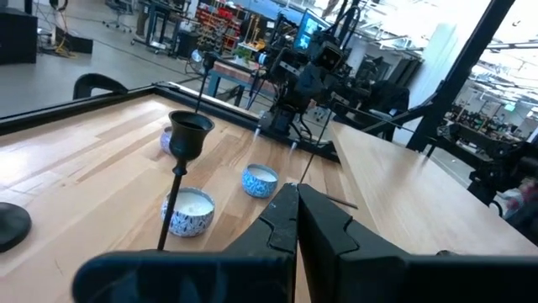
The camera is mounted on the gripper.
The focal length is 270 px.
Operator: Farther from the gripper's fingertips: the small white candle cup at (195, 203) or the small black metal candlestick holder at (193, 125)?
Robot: The small white candle cup
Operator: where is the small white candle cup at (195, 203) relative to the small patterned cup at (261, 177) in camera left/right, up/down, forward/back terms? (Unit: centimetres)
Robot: 7.9 cm left, then 2.2 cm down, then 13.1 cm back
